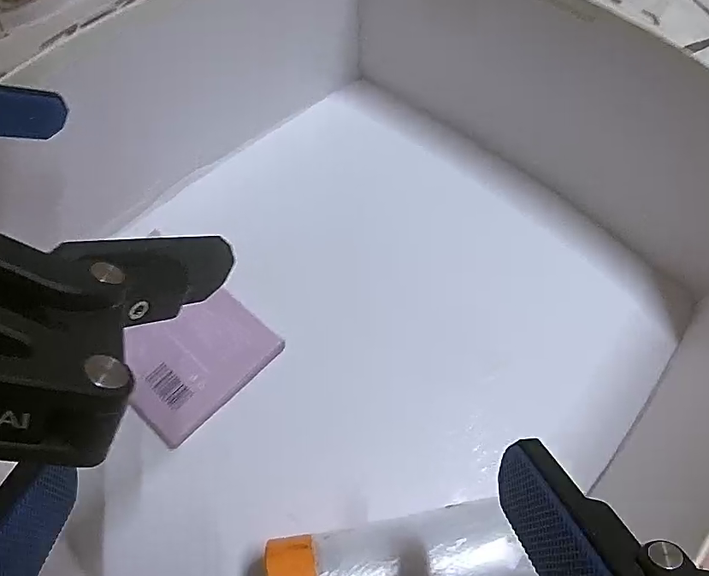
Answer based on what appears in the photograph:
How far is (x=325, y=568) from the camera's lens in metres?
0.144

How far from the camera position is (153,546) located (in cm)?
17.9

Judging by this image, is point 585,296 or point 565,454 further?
point 585,296

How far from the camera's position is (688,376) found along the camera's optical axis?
0.181m

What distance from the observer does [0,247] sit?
0.258 ft

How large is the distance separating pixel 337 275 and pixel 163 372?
0.302 ft

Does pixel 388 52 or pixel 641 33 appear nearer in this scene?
pixel 641 33

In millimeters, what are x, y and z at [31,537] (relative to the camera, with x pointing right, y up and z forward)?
(-57, -46, 75)

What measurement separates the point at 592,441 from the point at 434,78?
8.35 inches

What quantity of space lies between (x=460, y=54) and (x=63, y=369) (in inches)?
10.30

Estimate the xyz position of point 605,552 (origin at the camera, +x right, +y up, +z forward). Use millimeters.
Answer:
(42, -42, 71)

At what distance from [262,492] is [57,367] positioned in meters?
0.144

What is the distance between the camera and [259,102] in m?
0.286

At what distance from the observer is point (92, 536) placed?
18.0 cm

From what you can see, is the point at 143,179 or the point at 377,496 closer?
the point at 377,496

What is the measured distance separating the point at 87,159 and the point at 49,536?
18.9 centimetres

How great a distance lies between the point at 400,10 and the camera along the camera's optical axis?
27.1 cm

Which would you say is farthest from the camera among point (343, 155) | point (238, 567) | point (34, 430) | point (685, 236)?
point (343, 155)

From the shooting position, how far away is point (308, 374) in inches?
8.72

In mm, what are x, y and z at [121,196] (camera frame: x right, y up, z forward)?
(-119, 48, 251)

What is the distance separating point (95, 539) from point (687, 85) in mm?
313

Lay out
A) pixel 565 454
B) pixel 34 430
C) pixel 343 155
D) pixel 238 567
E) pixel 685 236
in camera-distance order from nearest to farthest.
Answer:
pixel 34 430 → pixel 238 567 → pixel 565 454 → pixel 685 236 → pixel 343 155

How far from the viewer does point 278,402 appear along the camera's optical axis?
0.703ft
